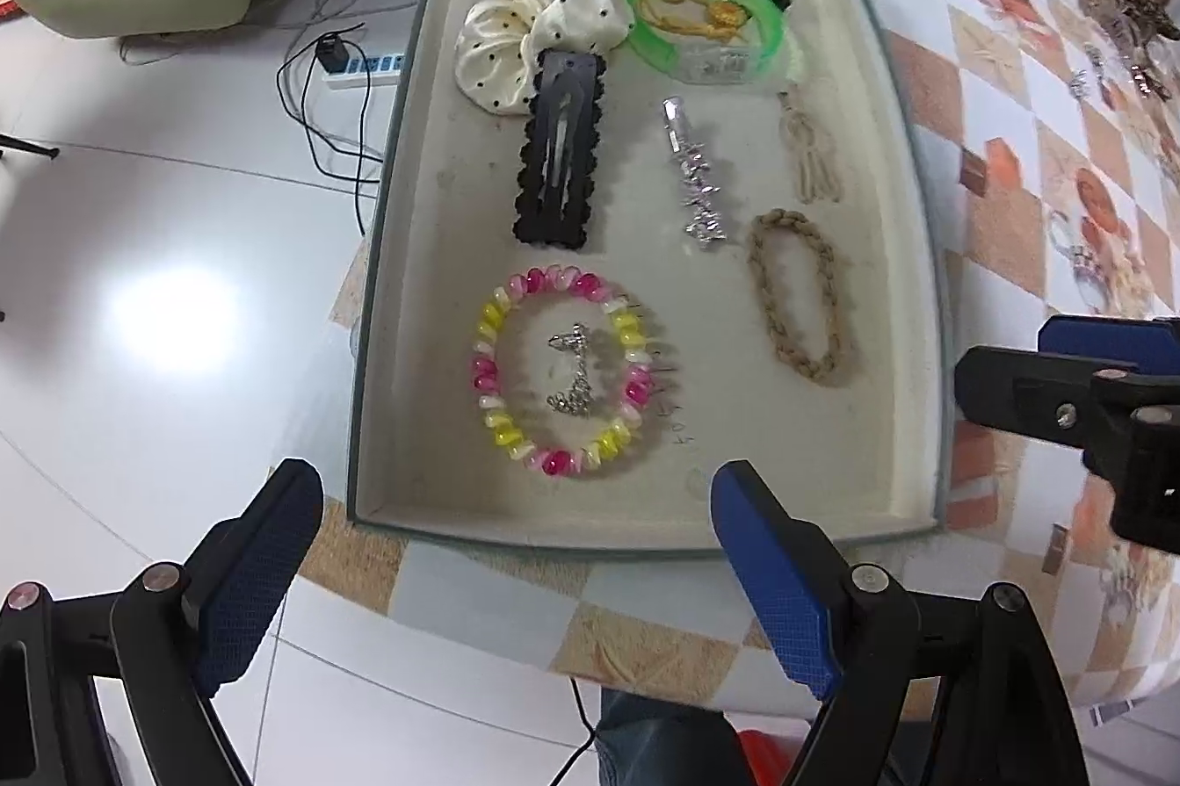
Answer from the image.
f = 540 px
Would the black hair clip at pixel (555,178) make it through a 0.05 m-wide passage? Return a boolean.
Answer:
True
